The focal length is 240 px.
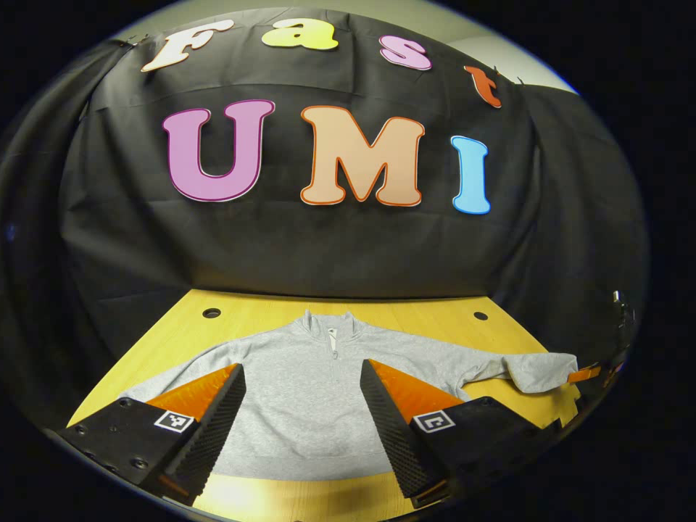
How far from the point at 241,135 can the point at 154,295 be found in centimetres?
61.5

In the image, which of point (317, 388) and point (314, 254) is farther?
point (314, 254)

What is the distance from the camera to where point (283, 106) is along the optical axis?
43.2cm

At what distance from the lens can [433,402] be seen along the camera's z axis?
0.295ft

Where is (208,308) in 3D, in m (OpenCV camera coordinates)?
(-0.391, 0.155, 0.558)

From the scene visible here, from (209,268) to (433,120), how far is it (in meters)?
0.841

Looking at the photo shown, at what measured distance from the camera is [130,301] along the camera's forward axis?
1.590 feet

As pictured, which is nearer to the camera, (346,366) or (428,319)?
(346,366)

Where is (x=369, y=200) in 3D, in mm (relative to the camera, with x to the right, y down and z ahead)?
(60, -179, 591)

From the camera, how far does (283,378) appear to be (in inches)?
14.59

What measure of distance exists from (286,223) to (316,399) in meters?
0.467

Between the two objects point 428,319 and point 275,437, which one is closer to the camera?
point 275,437

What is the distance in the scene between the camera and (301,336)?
0.499 m

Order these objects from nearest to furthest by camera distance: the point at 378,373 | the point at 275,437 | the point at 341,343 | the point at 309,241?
the point at 378,373 < the point at 275,437 < the point at 341,343 < the point at 309,241

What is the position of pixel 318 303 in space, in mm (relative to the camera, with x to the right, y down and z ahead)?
(-85, 143, 675)

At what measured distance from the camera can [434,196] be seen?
2.024 feet

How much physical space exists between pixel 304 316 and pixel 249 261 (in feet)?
0.770

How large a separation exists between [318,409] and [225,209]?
0.558 m

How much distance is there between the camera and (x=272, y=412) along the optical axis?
11.23 inches

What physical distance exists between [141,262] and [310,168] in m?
0.600

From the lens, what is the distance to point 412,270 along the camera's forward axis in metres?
0.688

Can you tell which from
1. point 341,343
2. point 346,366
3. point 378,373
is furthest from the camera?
point 341,343

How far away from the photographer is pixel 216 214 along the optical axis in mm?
529
